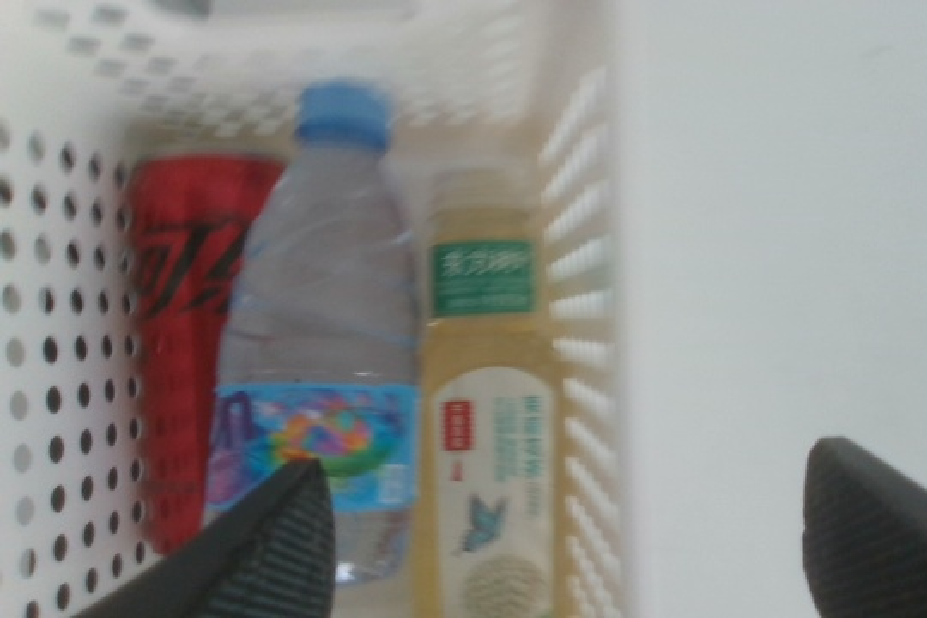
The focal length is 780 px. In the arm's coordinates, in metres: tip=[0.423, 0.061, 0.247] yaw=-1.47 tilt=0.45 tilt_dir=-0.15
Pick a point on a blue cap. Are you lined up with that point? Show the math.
Blue cap: at (345, 117)
Going straight down, the gripper lands at: (515, 432)
Error right in the picture: about -0.052 m
Error up in the picture: about 0.104 m
Picture right, in the arm's axes = (cos(yaw), sin(yaw)) = (cos(-1.47), sin(-1.47)) = (0.101, -0.995)
Picture up, in the arm's axes = (-sin(yaw), cos(yaw)) = (0.995, 0.101)
Move = error right * picture right + error up * picture up = -0.052 * (0.101, -0.995) + 0.104 * (0.995, 0.101) = (0.098, 0.062) m
New position = tip + move = (0.423, 0.061) + (0.098, 0.062) = (0.521, 0.123) m
Length of the move = sqrt(0.098^2 + 0.062^2) = 0.116 m
Lined up (within 0.02 m)? 0.116 >= 0.02, so no
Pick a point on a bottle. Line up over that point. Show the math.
Bottle: at (318, 340)
Going straight down, the gripper lands at: (515, 432)
Error right in the picture: about -0.058 m
Error up in the picture: about 0.032 m
Picture right, in the arm's axes = (cos(yaw), sin(yaw)) = (cos(-1.47), sin(-1.47)) = (0.101, -0.995)
Picture up, in the arm's axes = (-sin(yaw), cos(yaw)) = (0.995, 0.101)
Move = error right * picture right + error up * picture up = -0.058 * (0.101, -0.995) + 0.032 * (0.995, 0.101) = (0.026, 0.061) m
New position = tip + move = (0.423, 0.061) + (0.026, 0.061) = (0.449, 0.122) m
Length of the move = sqrt(0.026^2 + 0.061^2) = 0.066 m
Lined up before the move (within 0.02 m)? 0.066 >= 0.02, so no
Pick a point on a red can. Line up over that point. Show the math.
Red can: at (196, 191)
Going straight down, the gripper lands at: (515, 432)
Error right in the picture: about -0.107 m
Error up in the picture: about 0.086 m
Picture right, in the arm's axes = (cos(yaw), sin(yaw)) = (cos(-1.47), sin(-1.47)) = (0.101, -0.995)
Picture up, in the arm's axes = (-sin(yaw), cos(yaw)) = (0.995, 0.101)
Move = error right * picture right + error up * picture up = -0.107 * (0.101, -0.995) + 0.086 * (0.995, 0.101) = (0.075, 0.115) m
New position = tip + move = (0.423, 0.061) + (0.075, 0.115) = (0.498, 0.176) m
Length of the move = sqrt(0.075^2 + 0.115^2) = 0.137 m
Lined up before the move (within 0.02 m)? 0.137 >= 0.02, so no
